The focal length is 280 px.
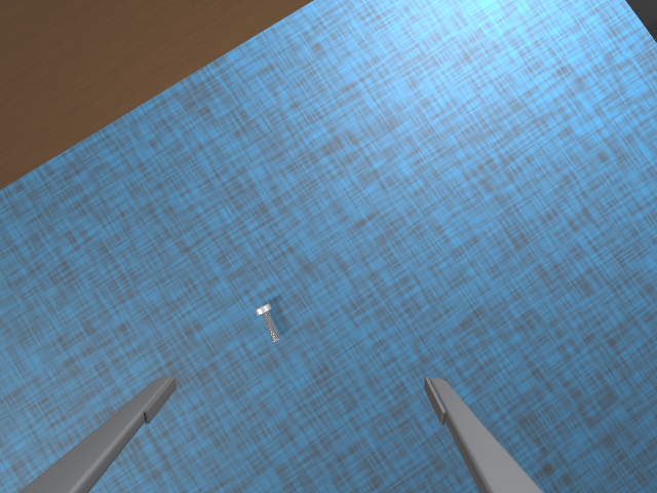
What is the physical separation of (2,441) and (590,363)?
1.974 feet

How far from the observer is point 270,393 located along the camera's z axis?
0.282m

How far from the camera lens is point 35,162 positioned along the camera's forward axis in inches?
48.92

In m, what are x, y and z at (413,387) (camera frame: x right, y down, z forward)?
(0.087, 0.145, 0.285)

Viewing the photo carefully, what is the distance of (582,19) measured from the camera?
1.015ft

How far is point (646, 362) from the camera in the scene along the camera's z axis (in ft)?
0.949

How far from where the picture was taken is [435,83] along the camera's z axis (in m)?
0.303

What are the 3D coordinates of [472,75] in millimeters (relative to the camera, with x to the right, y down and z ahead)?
(158, -187, 304)

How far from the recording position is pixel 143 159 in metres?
0.294

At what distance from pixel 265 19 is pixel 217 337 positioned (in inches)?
60.82

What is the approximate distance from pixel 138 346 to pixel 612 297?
49.6 cm

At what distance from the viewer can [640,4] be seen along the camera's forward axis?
30.4 centimetres

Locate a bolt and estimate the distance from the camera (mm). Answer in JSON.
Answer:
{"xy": [268, 320], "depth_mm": 276}

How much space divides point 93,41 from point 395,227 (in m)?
1.773

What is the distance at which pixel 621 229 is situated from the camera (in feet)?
0.973
